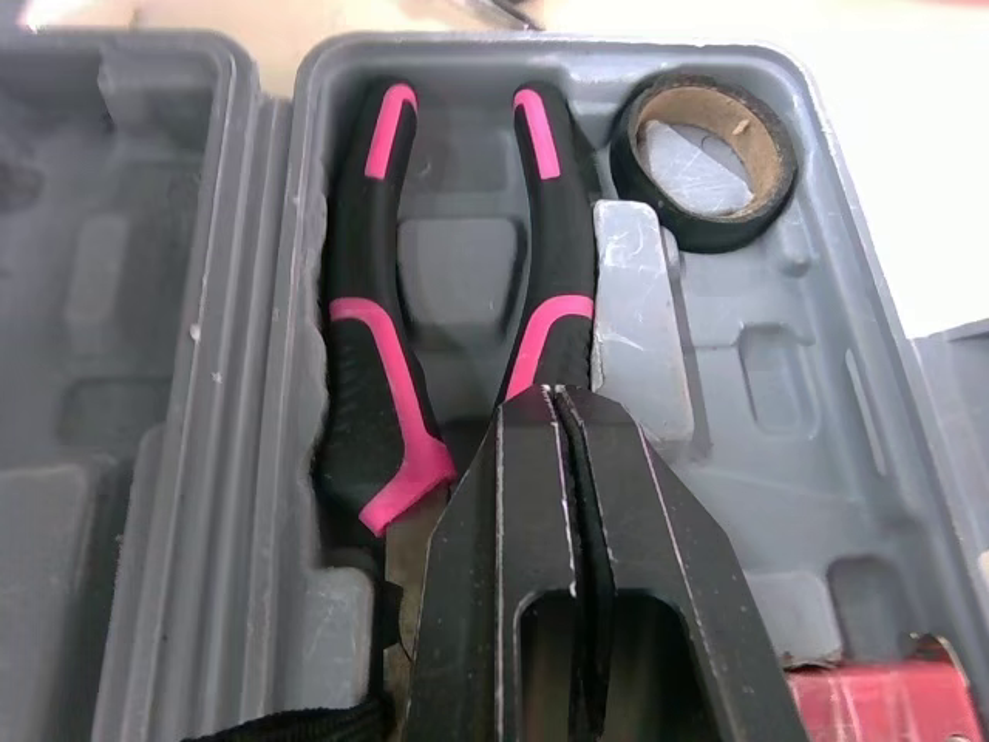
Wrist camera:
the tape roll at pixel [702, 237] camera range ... 13 cm
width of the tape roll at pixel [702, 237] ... 4 cm
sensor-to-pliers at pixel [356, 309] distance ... 11 cm
